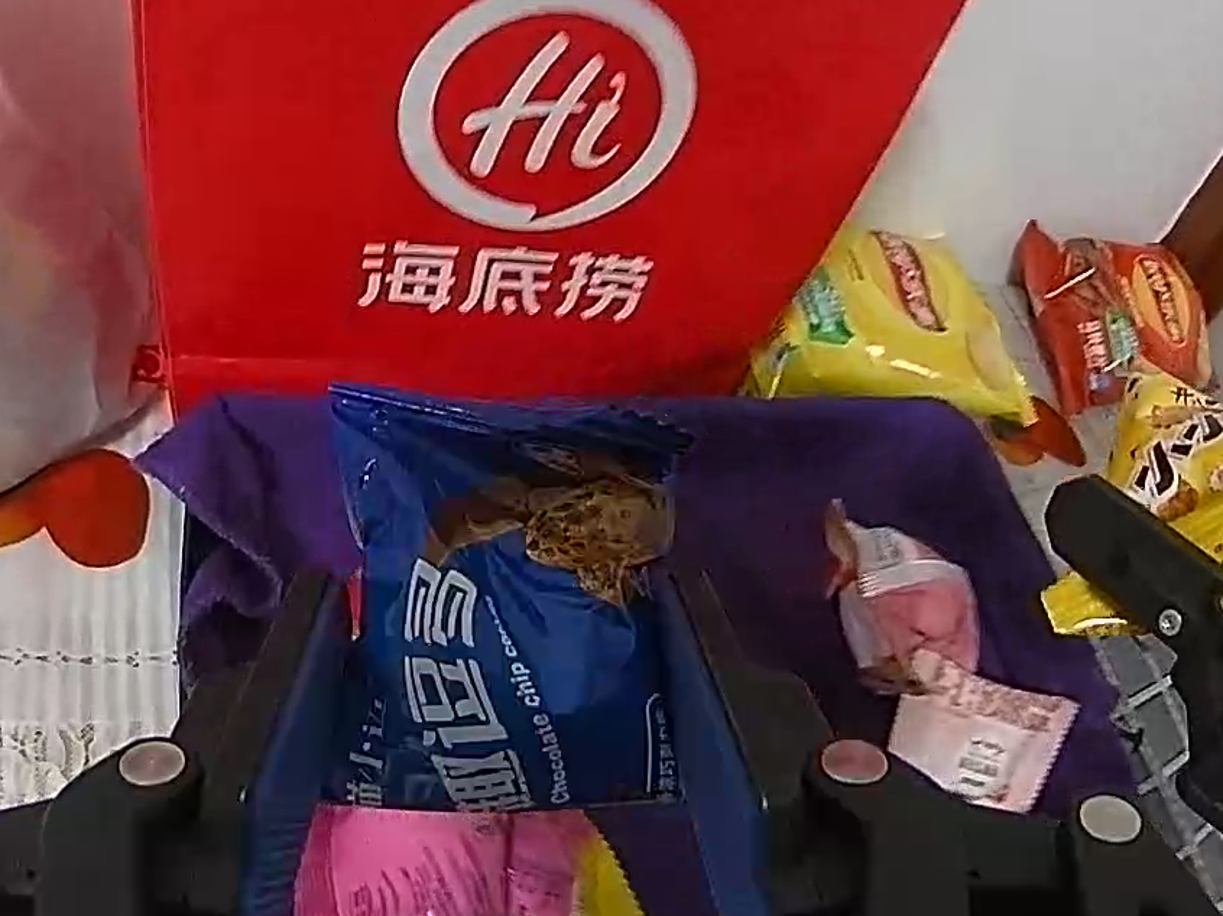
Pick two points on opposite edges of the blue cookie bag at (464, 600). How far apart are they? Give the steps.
Real span ≈ 3.7 cm
Opposite edges: (361, 597), (651, 607)
Apparent span = √((651 - 361)² + (607 - 597)²) = 290 px
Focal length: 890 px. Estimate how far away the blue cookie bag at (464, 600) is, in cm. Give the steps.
Distance = focal length · real span / apparent span = 890 · 3.7 / 290 = 11.4 cm
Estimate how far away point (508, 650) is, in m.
0.105
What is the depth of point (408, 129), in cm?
23.7
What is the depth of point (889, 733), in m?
0.282
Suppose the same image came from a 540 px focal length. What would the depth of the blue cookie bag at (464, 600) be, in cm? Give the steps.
Distance = focal length · real span / apparent span = 540 · 3.7 / 290 = 6.9 cm
